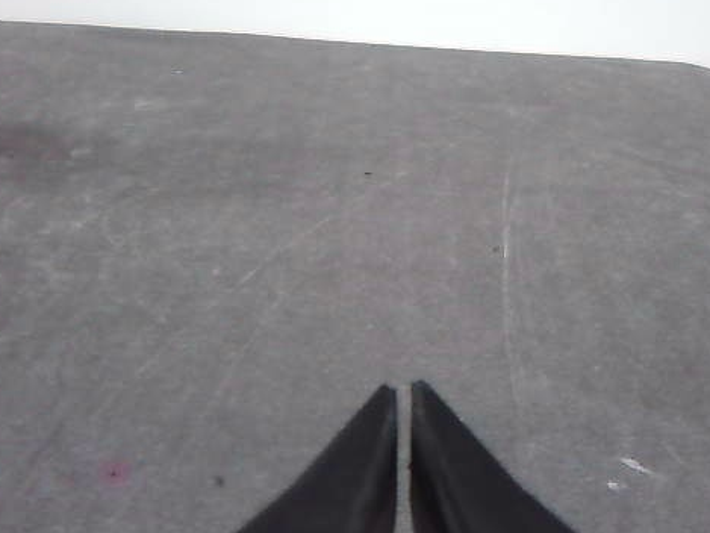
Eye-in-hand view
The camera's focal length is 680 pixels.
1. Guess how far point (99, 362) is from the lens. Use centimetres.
29.8 cm.
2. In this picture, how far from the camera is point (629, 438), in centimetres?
Roughly 27.3 cm from the viewpoint.
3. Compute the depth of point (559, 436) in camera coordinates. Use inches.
I'd estimate 10.7 in.
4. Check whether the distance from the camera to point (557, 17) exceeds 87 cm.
No.
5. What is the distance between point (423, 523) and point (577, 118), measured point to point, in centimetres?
That's roughly 51.2 cm.
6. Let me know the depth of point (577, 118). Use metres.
The depth is 0.555 m.
